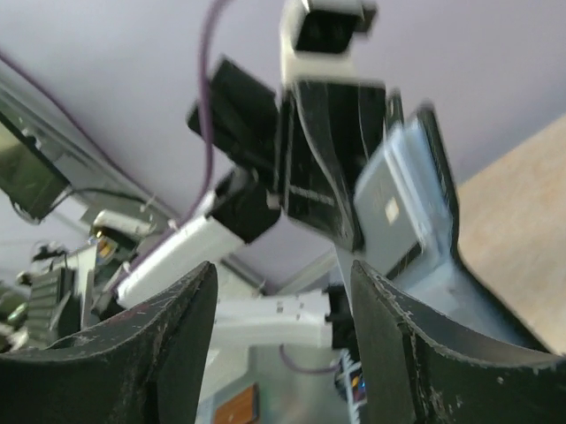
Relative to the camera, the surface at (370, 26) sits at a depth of 26 cm.
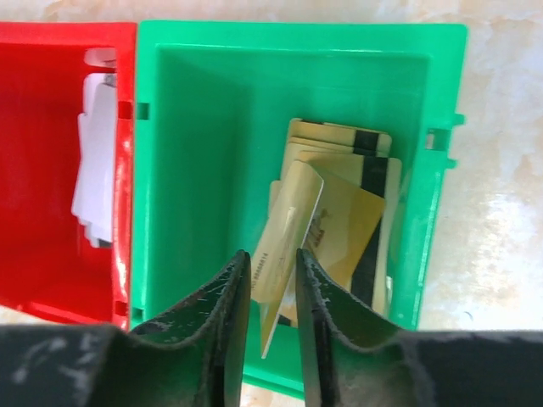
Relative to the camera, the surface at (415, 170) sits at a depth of 12 cm.
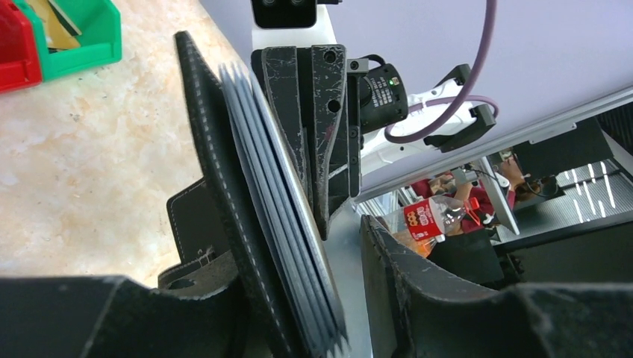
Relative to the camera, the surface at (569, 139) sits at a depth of 91 cm.
